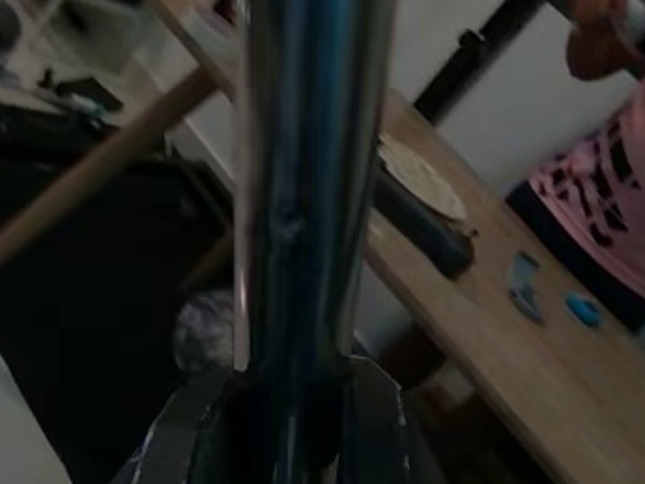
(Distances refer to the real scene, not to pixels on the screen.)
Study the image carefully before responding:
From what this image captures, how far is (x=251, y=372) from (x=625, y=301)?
124.1cm

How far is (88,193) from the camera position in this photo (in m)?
1.117

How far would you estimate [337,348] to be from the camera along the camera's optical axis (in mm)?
93

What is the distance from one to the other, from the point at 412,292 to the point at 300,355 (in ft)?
2.191

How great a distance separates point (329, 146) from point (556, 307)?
3.334 feet

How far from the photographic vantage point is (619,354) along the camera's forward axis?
1.059 m

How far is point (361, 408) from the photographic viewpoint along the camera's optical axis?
85 millimetres

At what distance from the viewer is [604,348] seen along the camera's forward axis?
3.392 ft

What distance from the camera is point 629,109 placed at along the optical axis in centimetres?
123.2

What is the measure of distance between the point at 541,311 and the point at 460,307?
0.198 metres

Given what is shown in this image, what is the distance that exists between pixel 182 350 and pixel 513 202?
0.701 metres

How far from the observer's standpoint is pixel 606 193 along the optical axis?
1205 millimetres

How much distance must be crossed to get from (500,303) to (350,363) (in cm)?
81.7

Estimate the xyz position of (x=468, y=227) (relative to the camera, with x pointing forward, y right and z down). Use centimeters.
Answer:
(105.0, 20.3, -2.0)

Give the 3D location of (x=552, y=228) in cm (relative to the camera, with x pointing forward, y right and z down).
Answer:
(126.4, 38.8, -2.1)

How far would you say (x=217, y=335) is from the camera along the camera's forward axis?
4.942 ft

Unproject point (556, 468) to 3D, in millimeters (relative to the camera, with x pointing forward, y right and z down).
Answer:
(666, 212, 205)

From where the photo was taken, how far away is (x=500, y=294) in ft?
2.990
